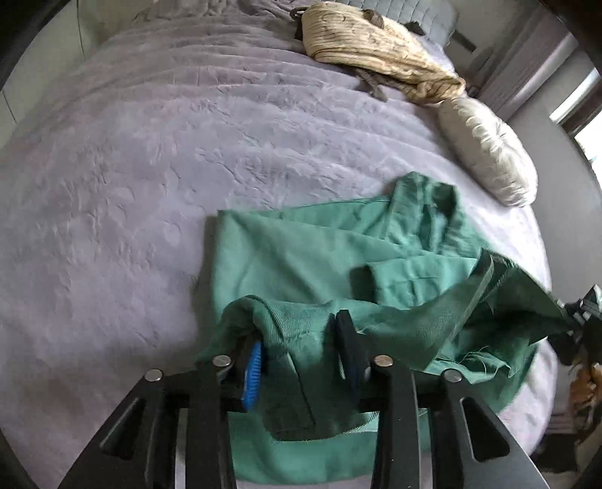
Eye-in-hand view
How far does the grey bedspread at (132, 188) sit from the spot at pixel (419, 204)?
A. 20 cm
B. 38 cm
B
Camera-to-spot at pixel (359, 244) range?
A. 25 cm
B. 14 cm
A
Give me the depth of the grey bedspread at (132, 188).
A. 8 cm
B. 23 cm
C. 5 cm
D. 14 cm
B
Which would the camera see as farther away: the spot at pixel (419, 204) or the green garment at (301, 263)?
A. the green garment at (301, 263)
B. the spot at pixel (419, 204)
B
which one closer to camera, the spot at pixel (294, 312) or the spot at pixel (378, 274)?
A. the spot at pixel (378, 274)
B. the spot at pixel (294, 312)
B
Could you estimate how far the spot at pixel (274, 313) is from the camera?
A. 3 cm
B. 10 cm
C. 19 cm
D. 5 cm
B
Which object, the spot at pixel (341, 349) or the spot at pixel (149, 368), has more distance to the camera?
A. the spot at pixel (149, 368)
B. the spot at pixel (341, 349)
A
